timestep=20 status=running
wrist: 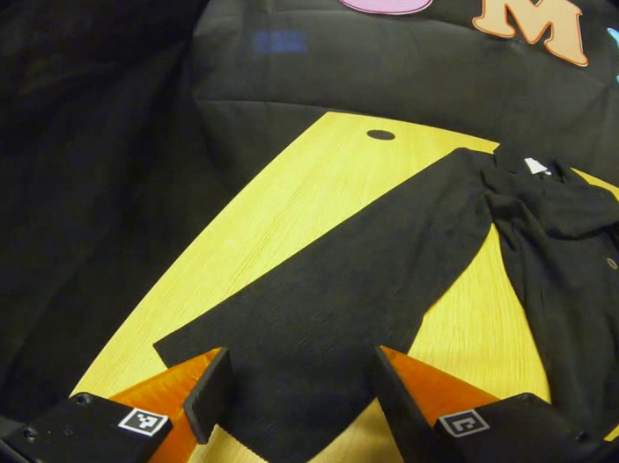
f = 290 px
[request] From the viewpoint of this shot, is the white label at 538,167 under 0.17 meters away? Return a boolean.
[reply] false
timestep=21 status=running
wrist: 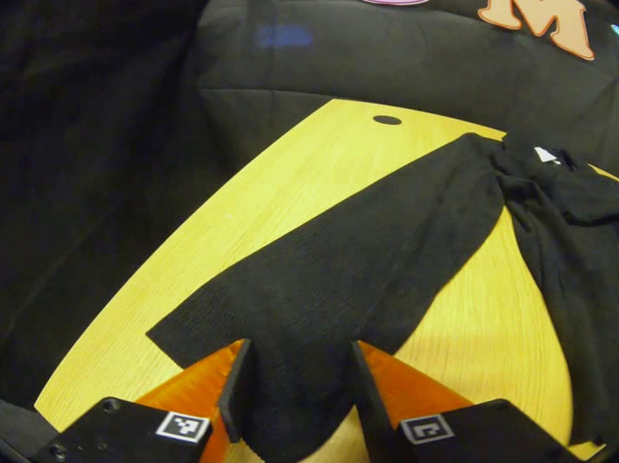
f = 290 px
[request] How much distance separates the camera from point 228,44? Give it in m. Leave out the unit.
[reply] 0.594
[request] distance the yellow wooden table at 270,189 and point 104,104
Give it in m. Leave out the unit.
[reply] 0.462
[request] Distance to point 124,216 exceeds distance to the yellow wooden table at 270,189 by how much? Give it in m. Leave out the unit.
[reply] 0.250
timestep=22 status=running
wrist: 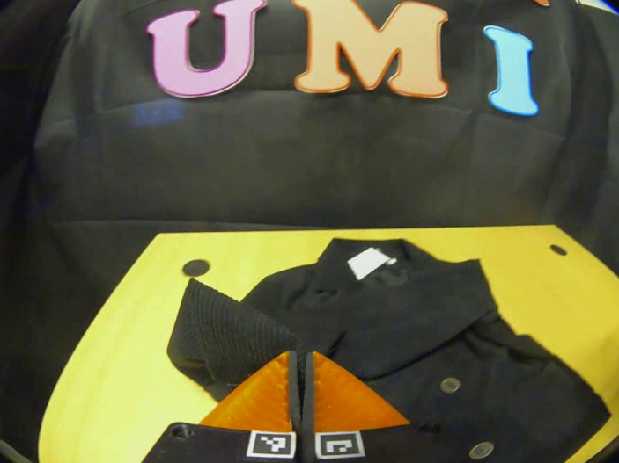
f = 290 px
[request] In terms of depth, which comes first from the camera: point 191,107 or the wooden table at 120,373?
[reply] wooden table at 120,373
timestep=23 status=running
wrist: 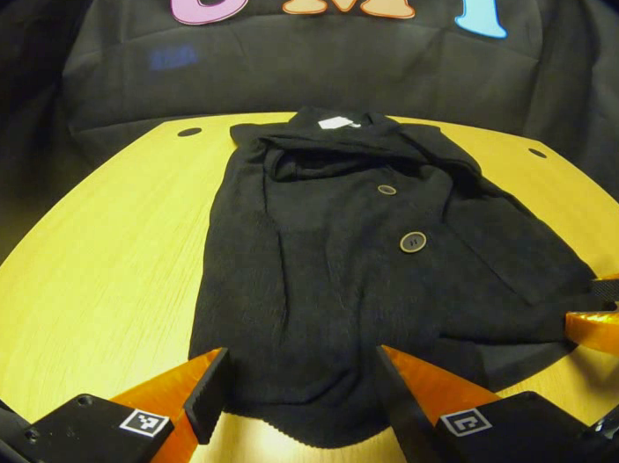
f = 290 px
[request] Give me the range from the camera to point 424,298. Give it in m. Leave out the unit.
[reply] 0.187
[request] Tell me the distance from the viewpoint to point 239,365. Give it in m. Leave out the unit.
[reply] 0.149
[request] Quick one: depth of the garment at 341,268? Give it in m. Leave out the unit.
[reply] 0.210
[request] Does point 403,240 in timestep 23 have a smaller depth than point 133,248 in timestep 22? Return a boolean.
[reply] true
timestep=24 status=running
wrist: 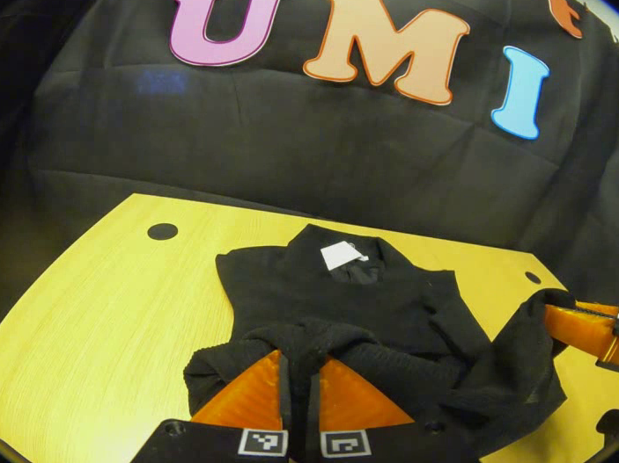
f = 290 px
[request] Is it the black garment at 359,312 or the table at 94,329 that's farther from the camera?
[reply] black garment
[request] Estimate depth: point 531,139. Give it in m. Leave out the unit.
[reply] 0.522
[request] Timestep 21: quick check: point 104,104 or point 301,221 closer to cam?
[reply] point 301,221
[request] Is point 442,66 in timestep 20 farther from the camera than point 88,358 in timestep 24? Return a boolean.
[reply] true
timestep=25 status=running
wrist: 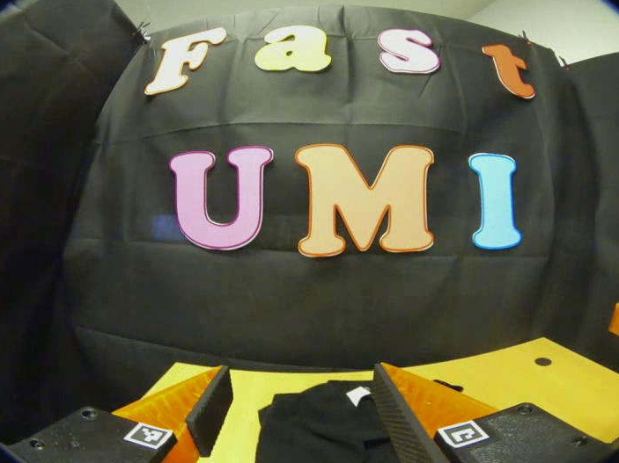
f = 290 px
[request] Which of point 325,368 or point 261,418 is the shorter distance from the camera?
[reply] point 261,418
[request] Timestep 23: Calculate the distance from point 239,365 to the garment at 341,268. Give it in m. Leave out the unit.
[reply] 0.110
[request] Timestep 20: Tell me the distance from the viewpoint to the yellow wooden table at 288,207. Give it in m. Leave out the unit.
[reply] 0.282
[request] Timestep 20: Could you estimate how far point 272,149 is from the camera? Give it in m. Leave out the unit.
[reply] 0.793
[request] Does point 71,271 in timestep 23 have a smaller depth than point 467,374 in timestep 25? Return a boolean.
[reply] true
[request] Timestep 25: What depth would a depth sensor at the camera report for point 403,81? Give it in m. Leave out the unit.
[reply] 0.652
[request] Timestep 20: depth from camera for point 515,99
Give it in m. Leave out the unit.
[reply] 0.477
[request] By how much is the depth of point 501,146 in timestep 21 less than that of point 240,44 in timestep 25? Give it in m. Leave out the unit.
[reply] 0.337
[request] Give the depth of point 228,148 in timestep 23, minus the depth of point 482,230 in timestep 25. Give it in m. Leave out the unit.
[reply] -0.200
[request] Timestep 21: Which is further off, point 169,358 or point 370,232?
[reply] point 370,232
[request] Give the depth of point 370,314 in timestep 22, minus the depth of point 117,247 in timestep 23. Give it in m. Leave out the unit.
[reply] 0.102
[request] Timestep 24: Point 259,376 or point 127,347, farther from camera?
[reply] point 127,347
